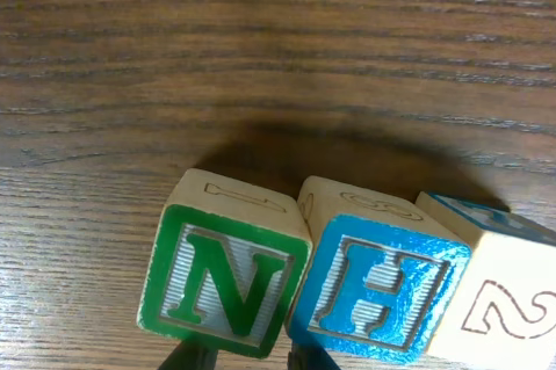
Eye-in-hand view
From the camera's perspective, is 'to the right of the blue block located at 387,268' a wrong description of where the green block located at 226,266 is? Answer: Yes.
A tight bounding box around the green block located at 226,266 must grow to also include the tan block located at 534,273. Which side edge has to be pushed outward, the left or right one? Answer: Right.
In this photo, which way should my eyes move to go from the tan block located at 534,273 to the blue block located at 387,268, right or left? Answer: Left.
